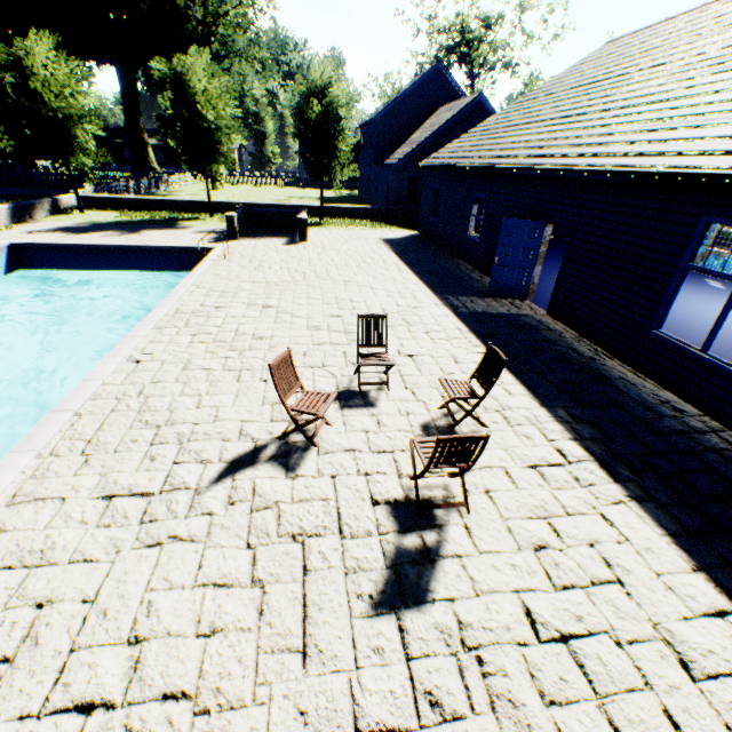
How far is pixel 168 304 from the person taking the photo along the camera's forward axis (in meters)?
8.91

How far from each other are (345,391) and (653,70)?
1175 centimetres

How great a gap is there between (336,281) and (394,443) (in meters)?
7.67

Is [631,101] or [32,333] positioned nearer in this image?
[631,101]

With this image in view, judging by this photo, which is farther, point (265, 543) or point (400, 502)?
point (400, 502)

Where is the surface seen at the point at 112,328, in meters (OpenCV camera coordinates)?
(-9.17, -1.35, 13.25)

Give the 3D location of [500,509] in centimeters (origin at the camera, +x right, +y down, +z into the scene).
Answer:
(151, 161, 410)

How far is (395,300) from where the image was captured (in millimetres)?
10297

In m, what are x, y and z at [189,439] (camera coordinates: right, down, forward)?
(-2.33, 0.97, 4.83)

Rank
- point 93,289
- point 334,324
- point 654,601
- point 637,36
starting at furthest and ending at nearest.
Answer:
point 93,289 > point 637,36 > point 334,324 > point 654,601

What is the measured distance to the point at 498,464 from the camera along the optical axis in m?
4.72

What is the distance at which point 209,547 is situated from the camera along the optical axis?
11.6 feet

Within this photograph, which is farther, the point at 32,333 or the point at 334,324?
the point at 32,333

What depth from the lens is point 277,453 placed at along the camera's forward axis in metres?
4.70

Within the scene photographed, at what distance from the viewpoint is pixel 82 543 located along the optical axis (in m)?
3.49

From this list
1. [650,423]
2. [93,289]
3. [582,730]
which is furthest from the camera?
[93,289]

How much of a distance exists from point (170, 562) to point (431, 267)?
41.9 ft

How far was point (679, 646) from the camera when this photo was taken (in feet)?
9.78

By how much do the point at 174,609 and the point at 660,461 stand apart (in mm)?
5930

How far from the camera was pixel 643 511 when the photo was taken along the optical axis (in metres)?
4.18

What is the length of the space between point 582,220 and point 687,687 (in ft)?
28.3

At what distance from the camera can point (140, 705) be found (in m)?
2.49

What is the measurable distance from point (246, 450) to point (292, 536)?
57.7 inches
